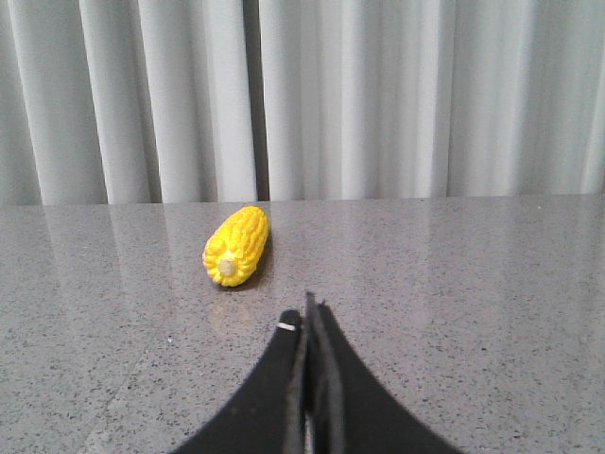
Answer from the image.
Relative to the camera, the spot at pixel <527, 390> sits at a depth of 27.7cm.
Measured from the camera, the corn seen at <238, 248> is 41.5cm away.
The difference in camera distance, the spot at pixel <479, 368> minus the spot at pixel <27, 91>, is -40.1cm.
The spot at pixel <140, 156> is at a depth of 75.1cm.
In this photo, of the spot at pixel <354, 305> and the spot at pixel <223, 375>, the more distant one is the spot at pixel <354, 305>.
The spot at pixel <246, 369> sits 30.5cm from the camera.
